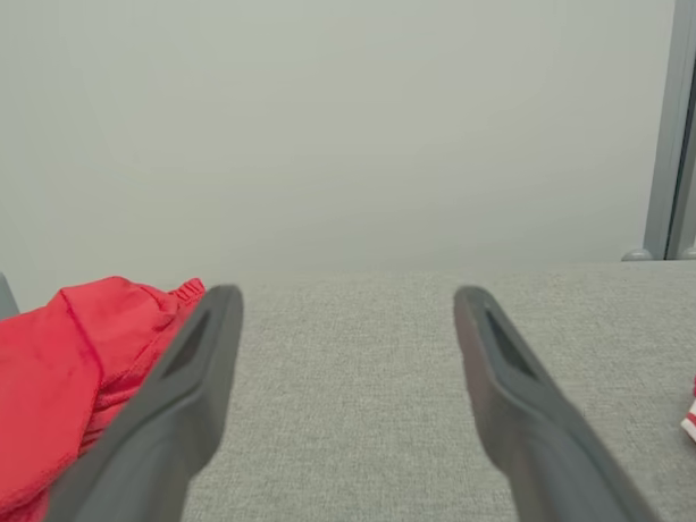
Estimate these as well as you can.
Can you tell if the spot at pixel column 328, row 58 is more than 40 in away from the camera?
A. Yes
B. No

B

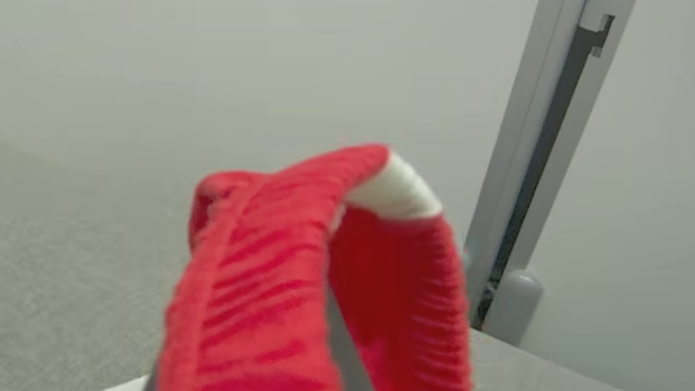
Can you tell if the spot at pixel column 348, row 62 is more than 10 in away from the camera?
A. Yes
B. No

A

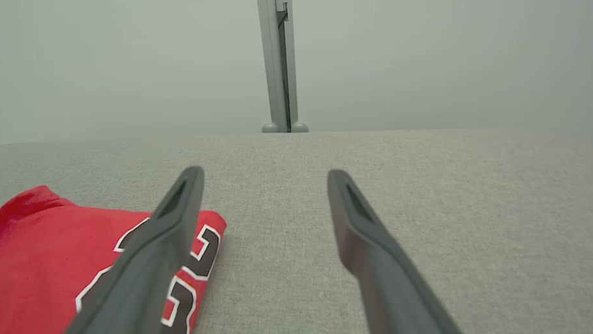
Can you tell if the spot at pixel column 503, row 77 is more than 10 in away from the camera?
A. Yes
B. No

A

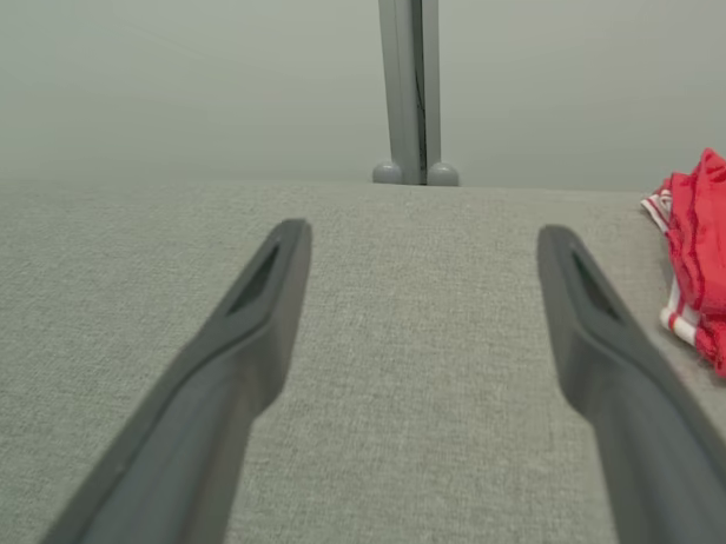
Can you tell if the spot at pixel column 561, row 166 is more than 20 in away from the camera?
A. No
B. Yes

B

